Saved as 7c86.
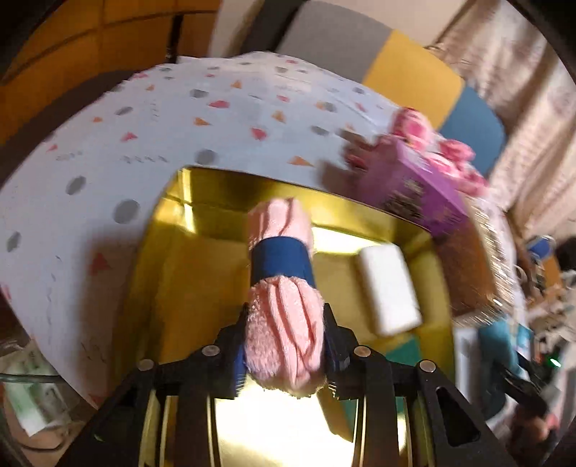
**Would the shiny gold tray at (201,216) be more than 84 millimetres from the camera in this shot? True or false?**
true

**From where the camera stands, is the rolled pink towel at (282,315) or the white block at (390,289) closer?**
the rolled pink towel

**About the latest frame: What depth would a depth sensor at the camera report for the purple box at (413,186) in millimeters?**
192 millimetres

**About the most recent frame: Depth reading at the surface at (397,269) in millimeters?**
219 millimetres

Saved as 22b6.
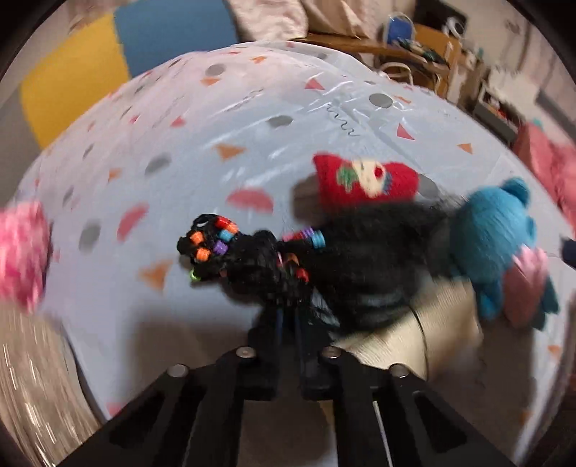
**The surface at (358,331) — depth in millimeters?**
111 millimetres

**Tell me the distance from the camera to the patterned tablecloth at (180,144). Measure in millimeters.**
198 millimetres

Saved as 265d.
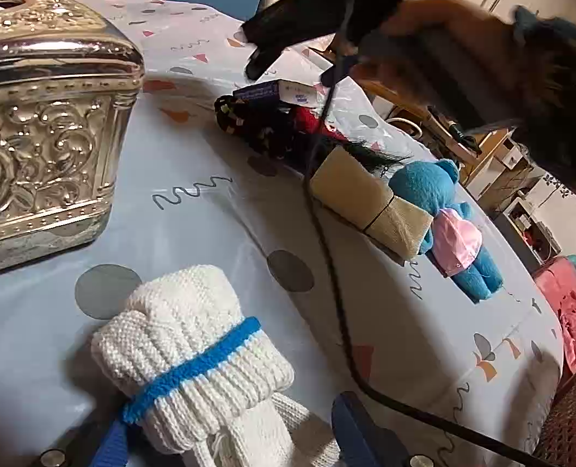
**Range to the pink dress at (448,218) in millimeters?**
296 millimetres

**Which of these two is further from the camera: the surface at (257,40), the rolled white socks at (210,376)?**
the surface at (257,40)

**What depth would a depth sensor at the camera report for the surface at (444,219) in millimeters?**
297 millimetres

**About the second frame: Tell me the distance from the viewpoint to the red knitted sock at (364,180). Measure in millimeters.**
125 millimetres

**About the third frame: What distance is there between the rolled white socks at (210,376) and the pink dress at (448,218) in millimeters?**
278 millimetres

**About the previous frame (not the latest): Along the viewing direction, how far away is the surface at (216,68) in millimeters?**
239 millimetres

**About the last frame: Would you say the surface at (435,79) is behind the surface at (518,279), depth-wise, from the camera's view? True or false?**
false

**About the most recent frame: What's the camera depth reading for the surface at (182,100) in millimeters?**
303 millimetres

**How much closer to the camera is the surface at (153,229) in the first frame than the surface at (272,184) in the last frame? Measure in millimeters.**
116 millimetres

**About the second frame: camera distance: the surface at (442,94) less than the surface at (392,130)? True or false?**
false

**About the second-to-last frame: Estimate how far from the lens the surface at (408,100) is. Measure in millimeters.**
255 millimetres

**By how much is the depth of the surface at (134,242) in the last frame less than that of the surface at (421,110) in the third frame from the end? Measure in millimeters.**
486 millimetres

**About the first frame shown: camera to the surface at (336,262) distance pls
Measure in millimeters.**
223 millimetres

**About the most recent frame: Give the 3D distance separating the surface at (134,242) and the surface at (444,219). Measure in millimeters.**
267 millimetres

